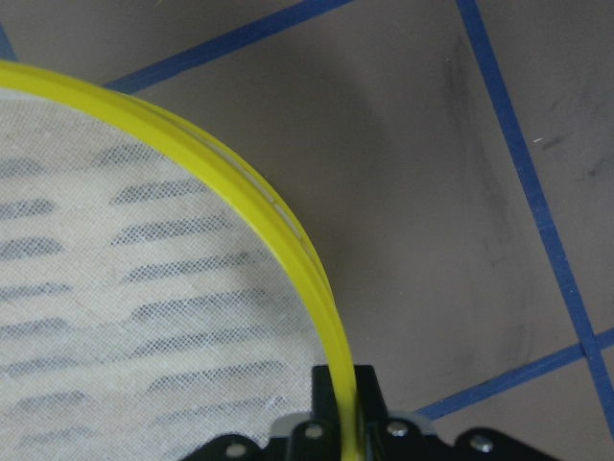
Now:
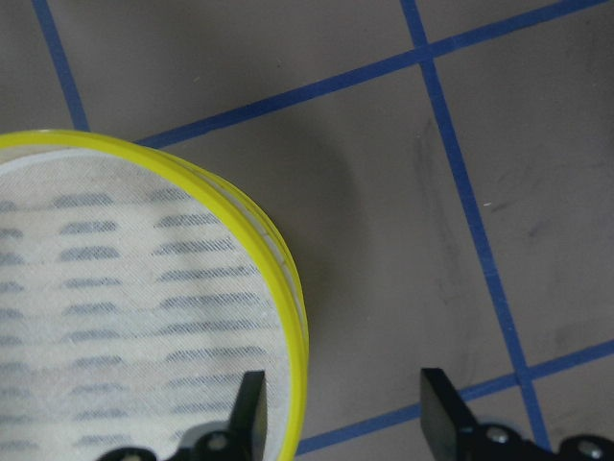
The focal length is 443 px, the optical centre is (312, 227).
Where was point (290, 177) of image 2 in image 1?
[287, 125]
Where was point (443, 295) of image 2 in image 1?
[490, 258]
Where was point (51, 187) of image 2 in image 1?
out of view
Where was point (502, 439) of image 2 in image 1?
on the gripper
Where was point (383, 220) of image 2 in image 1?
[410, 171]
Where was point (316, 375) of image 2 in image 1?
hidden
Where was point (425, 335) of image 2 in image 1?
[471, 309]
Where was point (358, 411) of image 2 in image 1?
[396, 408]
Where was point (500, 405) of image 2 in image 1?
[563, 383]
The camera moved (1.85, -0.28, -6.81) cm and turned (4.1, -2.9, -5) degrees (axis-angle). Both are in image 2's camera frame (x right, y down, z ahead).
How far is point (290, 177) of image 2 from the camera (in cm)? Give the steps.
In image 1: (287, 125)
Lens distortion: small
Without the rotation = (287, 125) rotated by (-4.1, 2.9, 5) degrees = (317, 157)
Disparity in x = 317 - 290 = 27 px
Pixels from centre = 317 - 312 = 5 px
Depth = (focal length * move right - pixels from centre * move ahead) / disparity = (443 * 1.85 - 5 * (-6.81)) / 27 = (819.55 - (-34.05)) / 27 = 853.6 / 27 = 31.6 cm
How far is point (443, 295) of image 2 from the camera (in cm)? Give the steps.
In image 1: (490, 258)
Lens distortion: small
Without the rotation = (490, 258) rotated by (-4.1, 2.9, 5) degrees = (513, 308)
Disparity in x = 513 - 443 = 70 px
Pixels from centre = 513 - 312 = 201 px
Depth = (focal length * move right - pixels from centre * move ahead) / disparity = (443 * 1.85 - 201 * (-6.81)) / 70 = (819.55 - (-1368.81)) / 70 = 2188.36 / 70 = 31.3 cm
